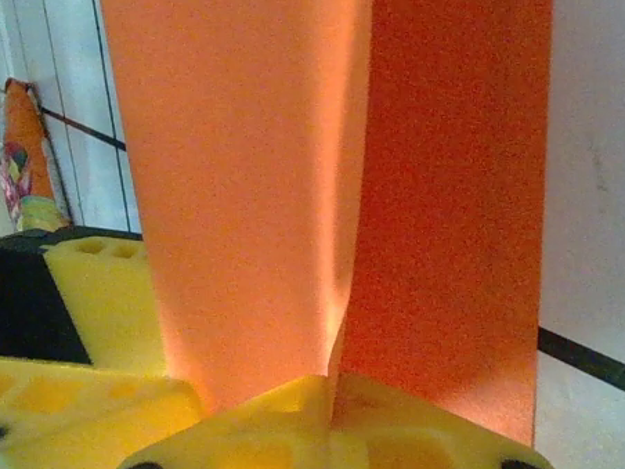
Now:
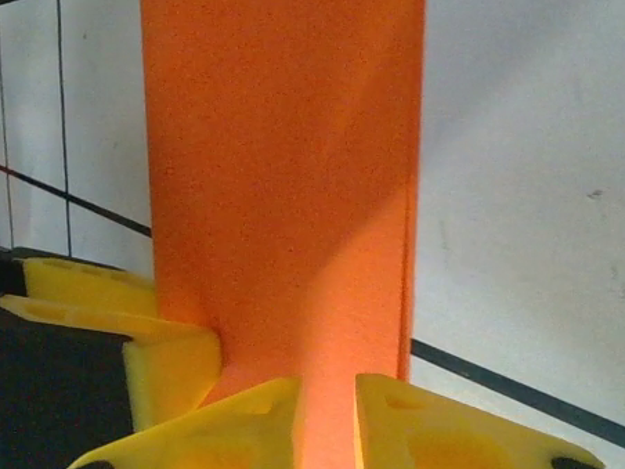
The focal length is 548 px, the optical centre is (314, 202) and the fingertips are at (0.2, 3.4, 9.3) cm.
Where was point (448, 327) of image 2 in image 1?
[615, 315]
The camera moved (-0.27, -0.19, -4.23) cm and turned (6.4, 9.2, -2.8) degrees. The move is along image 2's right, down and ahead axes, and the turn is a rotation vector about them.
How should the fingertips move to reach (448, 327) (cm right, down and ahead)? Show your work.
Match in image 1: (615, 315)
Lens distortion: small
Without the rotation = (615, 315) rotated by (-6.4, -9.2, 2.8) degrees = (509, 382)
Parallax in x = 509 - 448 = 61 px
Pixels from centre = 509 - 314 = 195 px
Depth = (focal length · move right - pixels from centre · move ahead) / parallax = (548 · (-0.27) - 195 · (-4.23)) / 61 = (-147.96 - (-824.85)) / 61 = 676.89 / 61 = 11.1 cm
Right of the camera = (x - centre x) · depth / focal length = (448 - 314) · 11.1 / 548 = 2.7 cm
Down from the camera = (y - centre y) · depth / focal length = (327 - 202) · 11.1 / 548 = 2.5 cm
Offset = (right, down, depth) - fingertips = (2.7, 2.5, 11.1) - (0.2, 3.4, 9.3) = (2.5, -0.9, 1.8) cm
Would the fingertips close on that exact spot? no
